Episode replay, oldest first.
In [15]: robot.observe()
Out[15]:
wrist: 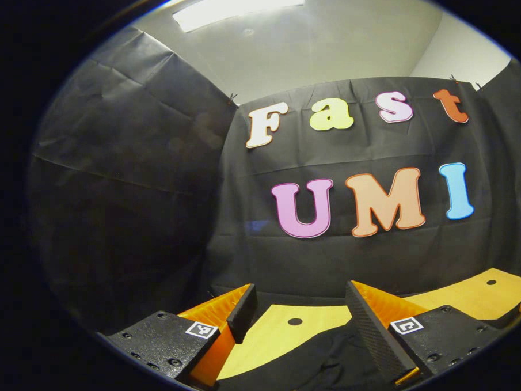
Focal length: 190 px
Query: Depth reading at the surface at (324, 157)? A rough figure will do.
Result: About 73cm.
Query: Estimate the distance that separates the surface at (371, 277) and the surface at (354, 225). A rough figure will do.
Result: About 26cm.
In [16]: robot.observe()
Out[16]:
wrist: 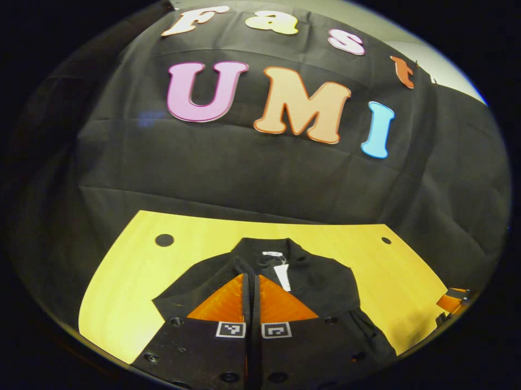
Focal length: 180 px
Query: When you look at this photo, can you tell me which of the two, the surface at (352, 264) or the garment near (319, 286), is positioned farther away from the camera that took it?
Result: The surface at (352, 264).
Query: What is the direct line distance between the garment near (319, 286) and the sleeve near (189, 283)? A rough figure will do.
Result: About 25cm.
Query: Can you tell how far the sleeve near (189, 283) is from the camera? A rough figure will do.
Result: About 25cm.
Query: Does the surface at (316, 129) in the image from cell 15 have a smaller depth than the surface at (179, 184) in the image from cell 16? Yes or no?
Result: No.
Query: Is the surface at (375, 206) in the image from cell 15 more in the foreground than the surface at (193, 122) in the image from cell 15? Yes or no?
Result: Yes.
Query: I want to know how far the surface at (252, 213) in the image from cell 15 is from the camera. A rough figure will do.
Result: About 87cm.
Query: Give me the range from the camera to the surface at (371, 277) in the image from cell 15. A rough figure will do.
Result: About 56cm.
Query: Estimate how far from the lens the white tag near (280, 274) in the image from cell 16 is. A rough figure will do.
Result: About 32cm.
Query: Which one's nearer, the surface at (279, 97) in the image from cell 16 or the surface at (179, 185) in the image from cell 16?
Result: The surface at (279, 97) in the image from cell 16.
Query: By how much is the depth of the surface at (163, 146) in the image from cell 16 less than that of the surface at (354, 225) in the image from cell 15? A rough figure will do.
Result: 13cm.
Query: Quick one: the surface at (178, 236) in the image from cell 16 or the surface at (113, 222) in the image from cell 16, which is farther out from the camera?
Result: The surface at (113, 222) in the image from cell 16.
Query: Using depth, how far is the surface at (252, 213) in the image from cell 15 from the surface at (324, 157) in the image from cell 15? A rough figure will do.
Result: About 44cm.
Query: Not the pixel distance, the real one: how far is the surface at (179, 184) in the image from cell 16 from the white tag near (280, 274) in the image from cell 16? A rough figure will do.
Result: About 46cm.
